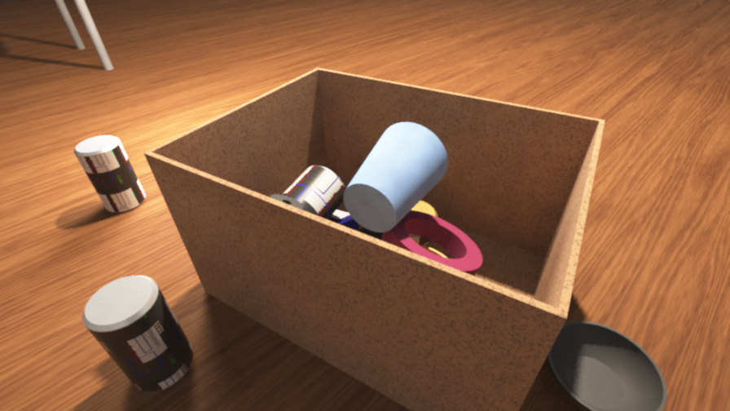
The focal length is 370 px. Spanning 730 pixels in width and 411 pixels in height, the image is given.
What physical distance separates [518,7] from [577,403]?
2.129 m

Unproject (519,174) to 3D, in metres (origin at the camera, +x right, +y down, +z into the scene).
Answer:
(0.208, -0.042, 0.500)

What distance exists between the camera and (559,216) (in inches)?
19.83

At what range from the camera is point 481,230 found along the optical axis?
58.4cm

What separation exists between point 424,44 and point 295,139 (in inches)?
42.78

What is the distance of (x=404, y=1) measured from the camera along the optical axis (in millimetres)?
2192

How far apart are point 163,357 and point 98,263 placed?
10.74 inches

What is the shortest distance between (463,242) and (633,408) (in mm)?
231

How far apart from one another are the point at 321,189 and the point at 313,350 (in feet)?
0.629

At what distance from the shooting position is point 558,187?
1.581 ft

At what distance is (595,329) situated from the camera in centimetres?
42.6

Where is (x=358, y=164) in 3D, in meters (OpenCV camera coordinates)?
(-0.012, -0.071, 0.643)

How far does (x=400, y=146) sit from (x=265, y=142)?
0.218 meters

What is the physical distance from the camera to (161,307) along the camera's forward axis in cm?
37.0

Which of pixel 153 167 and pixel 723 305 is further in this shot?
pixel 723 305

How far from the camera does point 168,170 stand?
0.373 meters

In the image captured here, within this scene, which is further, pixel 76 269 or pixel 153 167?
pixel 76 269

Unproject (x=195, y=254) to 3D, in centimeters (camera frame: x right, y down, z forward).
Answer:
(-20.8, 6.0, 45.8)

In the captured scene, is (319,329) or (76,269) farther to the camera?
(76,269)

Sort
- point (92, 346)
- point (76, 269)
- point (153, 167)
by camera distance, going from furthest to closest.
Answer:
point (76, 269)
point (92, 346)
point (153, 167)

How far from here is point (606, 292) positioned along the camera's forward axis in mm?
501

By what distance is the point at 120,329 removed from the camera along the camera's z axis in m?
0.337

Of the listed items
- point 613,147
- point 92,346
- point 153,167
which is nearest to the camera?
point 153,167
